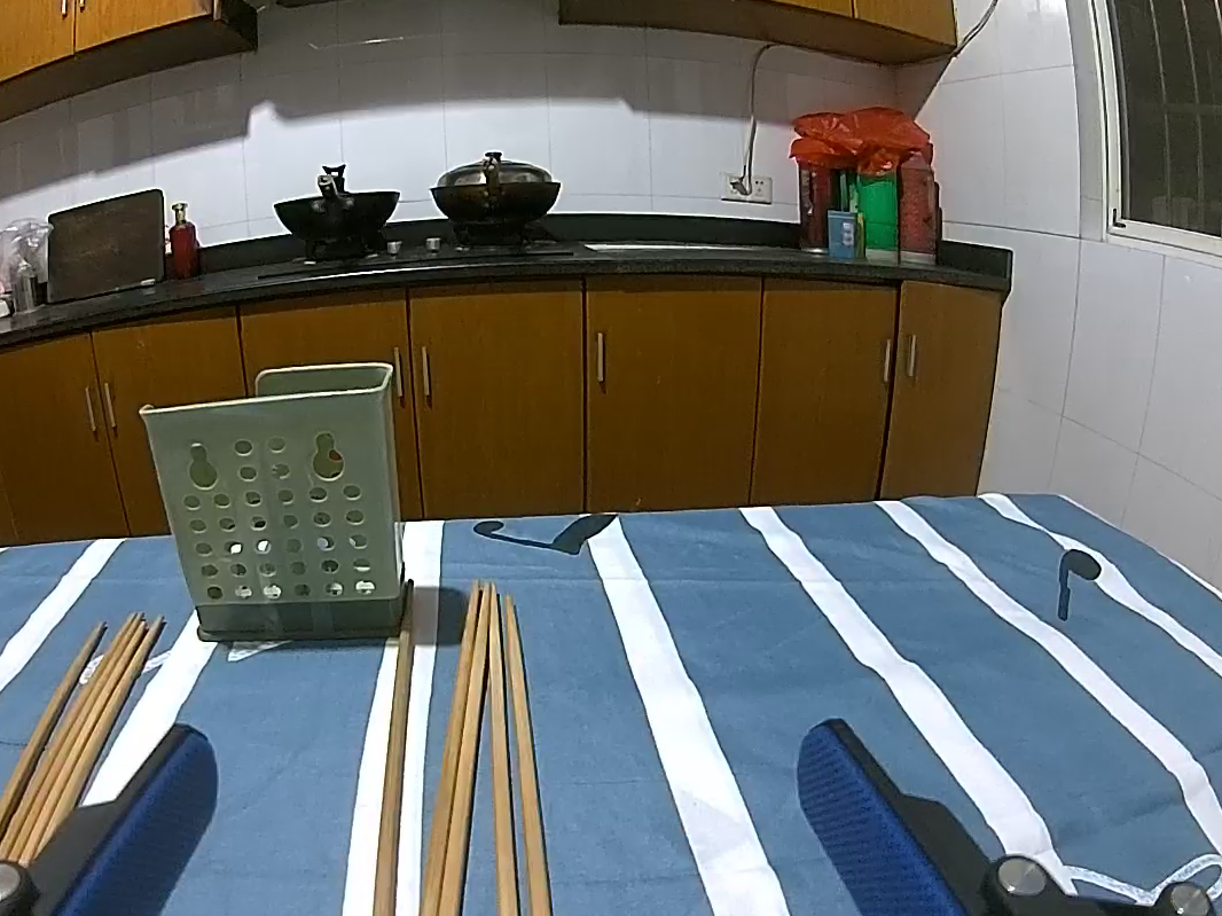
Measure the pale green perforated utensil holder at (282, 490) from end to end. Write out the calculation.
Physical size ≈ 15.5 cm
Endpoints: (266, 370), (278, 638)
Size in pixels = √((278 - 266)² + (638 - 370)²) = 268 px
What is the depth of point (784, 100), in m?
1.747
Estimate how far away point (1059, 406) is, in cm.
133.1
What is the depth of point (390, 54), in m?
1.649
